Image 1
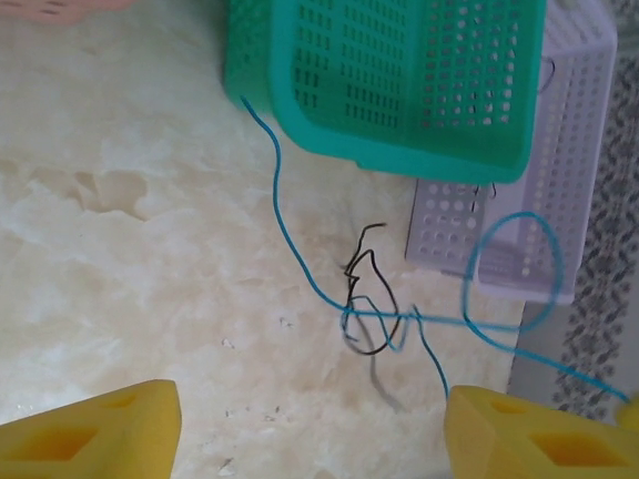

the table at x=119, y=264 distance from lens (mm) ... 253
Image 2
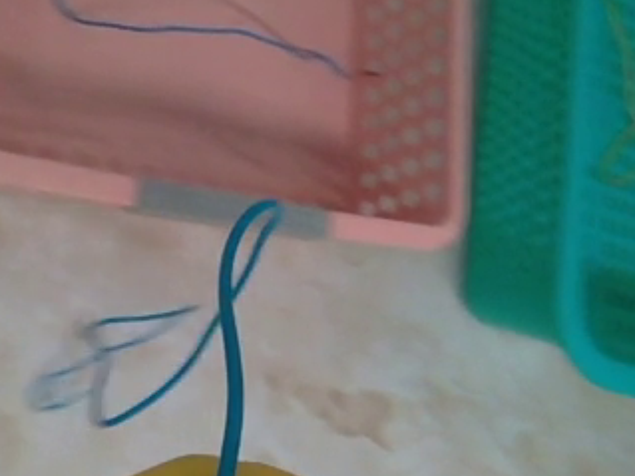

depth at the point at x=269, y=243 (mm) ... 388
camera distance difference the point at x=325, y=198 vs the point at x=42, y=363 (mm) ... 81
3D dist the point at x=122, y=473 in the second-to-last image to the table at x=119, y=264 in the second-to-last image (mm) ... 206
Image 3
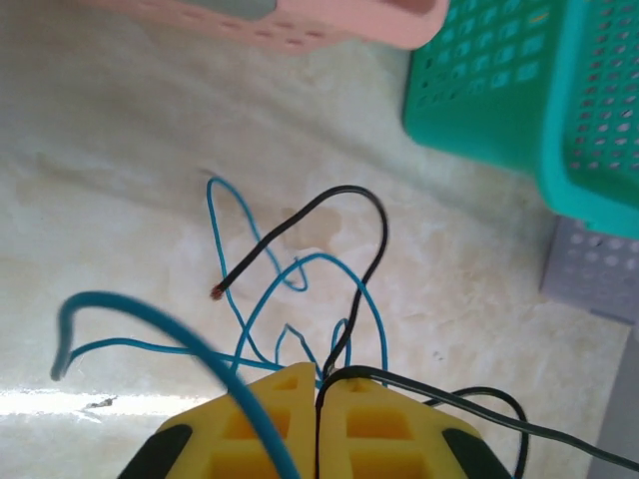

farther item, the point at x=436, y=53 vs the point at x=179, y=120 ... point at x=436, y=53
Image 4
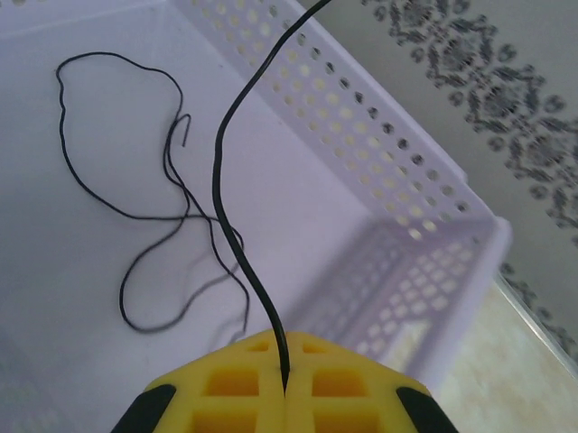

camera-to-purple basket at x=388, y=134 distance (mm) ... 243
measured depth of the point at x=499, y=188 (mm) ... 357
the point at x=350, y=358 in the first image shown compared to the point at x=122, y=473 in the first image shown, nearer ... point at x=122, y=473 in the first image shown
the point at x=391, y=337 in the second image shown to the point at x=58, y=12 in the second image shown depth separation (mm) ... 70
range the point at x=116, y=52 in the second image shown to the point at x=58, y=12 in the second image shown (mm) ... 32
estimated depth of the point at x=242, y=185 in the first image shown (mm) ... 304
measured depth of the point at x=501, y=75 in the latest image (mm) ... 314
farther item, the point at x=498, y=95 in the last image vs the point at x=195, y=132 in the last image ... point at x=498, y=95 in the last image
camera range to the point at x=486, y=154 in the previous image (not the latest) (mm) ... 190
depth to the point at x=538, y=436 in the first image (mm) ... 71
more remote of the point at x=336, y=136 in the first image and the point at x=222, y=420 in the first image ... point at x=222, y=420 in the first image
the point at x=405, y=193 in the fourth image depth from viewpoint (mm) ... 257
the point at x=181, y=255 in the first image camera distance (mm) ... 279
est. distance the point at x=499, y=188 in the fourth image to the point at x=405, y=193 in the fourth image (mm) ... 166
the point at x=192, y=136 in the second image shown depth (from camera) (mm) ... 373
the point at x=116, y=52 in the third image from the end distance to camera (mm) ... 359
